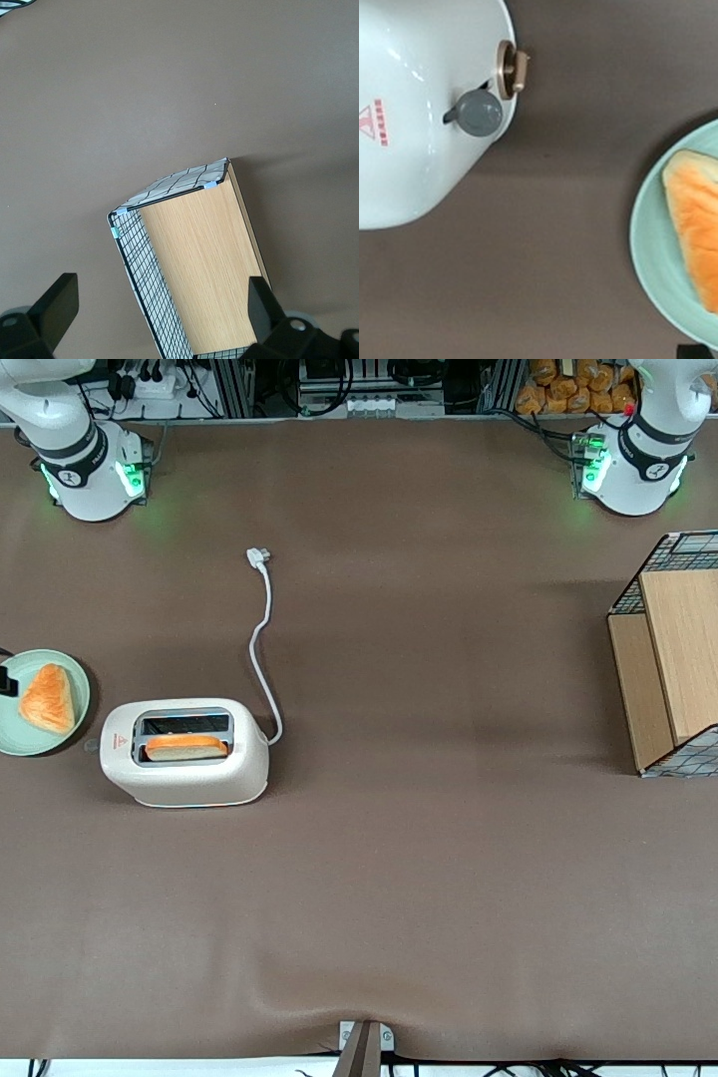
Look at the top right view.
**Question:** Which is closer: the copper-coloured knob @ (x=513, y=67), the toaster button @ (x=482, y=112)?
**Answer:** toaster button

**Question:** What gripper opening do I need for the toaster button @ (x=482, y=112)? Measure in metres. Number only.
**Answer:** 0.025

**Question:** In three-dimensional space, how far apart are the toaster button @ (x=482, y=112) and the copper-coloured knob @ (x=513, y=67)? Measure in metres. Number only.
**Answer:** 0.104

